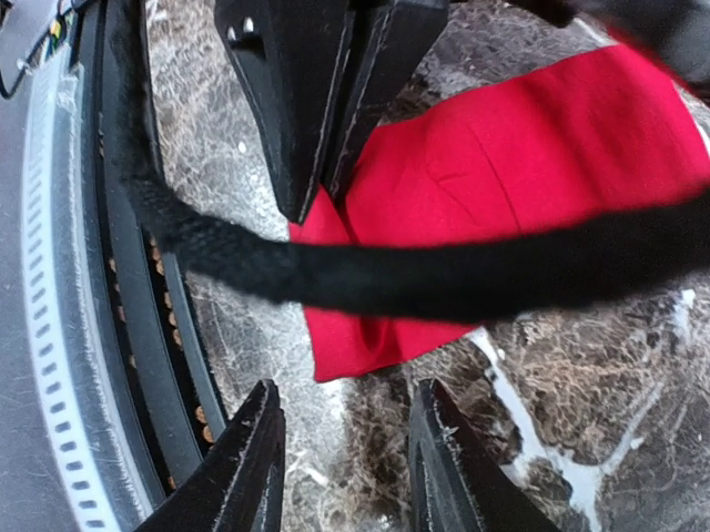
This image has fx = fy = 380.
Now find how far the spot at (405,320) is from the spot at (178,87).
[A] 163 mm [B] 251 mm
A

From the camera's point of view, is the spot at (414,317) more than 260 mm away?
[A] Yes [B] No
B

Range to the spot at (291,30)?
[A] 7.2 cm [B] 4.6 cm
A

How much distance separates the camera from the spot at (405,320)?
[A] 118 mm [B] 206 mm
A

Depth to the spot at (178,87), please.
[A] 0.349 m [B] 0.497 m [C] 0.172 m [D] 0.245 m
C

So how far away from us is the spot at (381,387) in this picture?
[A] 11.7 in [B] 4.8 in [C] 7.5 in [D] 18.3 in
B

